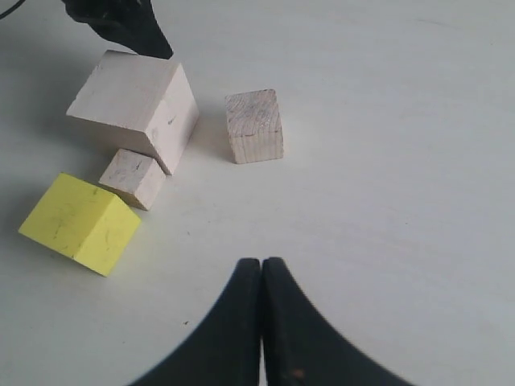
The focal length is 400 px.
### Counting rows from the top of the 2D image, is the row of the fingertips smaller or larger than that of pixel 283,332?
smaller

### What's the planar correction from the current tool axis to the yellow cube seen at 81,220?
14.1 cm left and 7.3 cm down

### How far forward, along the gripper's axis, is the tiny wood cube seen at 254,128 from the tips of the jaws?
25.3 cm

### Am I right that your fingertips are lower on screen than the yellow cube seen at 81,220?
yes

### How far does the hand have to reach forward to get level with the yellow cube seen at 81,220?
19.3 cm

